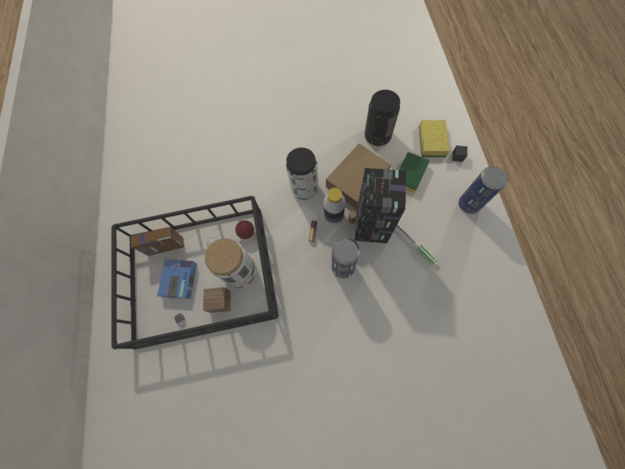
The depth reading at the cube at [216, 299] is 70 centimetres.
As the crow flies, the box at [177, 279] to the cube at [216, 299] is 11 centimetres.
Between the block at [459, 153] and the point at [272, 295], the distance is 56 centimetres.
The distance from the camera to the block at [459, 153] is 81 centimetres.
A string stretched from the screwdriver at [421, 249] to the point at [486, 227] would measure 17 centimetres.
